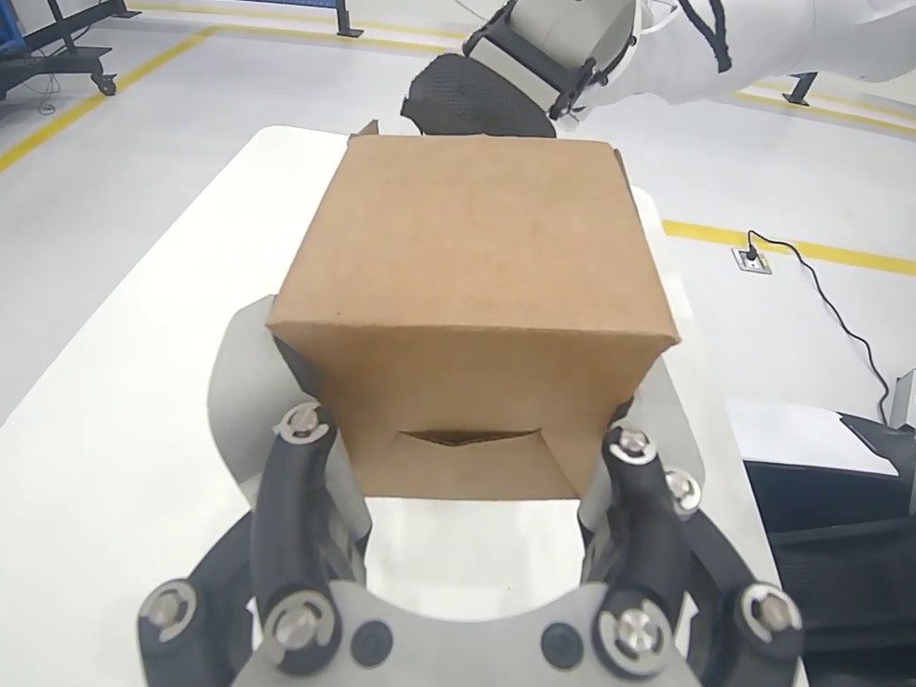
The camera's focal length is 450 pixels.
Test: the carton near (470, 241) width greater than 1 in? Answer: Yes
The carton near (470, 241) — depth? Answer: ~9.7 cm
